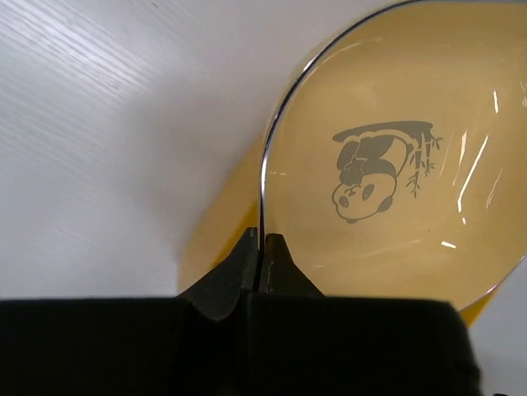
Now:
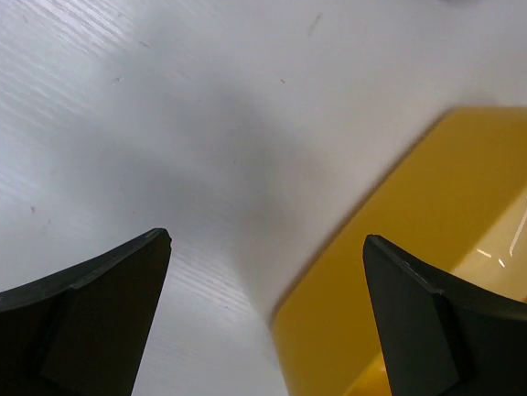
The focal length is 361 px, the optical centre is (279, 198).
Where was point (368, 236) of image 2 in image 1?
on the gripper
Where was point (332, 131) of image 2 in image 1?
[210, 56]
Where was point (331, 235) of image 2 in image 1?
[229, 167]
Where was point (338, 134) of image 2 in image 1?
[218, 59]
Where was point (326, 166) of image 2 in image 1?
[209, 92]
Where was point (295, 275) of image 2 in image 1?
[196, 211]
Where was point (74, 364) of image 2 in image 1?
on the gripper
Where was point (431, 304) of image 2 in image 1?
on the gripper
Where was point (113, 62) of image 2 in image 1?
out of view
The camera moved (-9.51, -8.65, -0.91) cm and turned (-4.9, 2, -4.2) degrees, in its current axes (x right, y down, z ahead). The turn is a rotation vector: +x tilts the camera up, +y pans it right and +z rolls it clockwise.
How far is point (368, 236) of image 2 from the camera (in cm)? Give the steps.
Match in image 1: it moves with the camera, so can't triangulate
Estimated depth ≈ 14.4 cm
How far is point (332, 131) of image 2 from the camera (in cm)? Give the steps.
Match in image 1: (210, 56)
Lens distortion: small
Corrected for the turn = (210, 56) rotated by (4.9, -2, 4.2) degrees = (206, 12)
Shift in x = 206 - 332 = -126 px
Pixels from centre = 206 - 279 = -73 px
Depth = (focal length · move right - pixels from centre · move ahead) / shift = (361 · (-9.51) - (-73) · (-0.91)) / (-126) = (-3433.11 - 66.43) / (-126) = -3499.54 / (-126) = 27.8 cm
